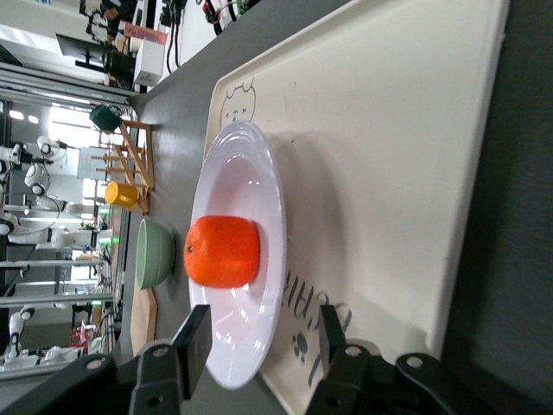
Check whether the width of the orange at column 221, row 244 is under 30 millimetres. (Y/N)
N.
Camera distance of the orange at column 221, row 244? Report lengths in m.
I'd estimate 0.28 metres.
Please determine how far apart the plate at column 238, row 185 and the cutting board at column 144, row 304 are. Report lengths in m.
0.62 metres or so.
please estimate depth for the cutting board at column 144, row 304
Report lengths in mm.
812 millimetres or so.
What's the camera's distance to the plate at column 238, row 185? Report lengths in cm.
It's about 33 centimetres away.
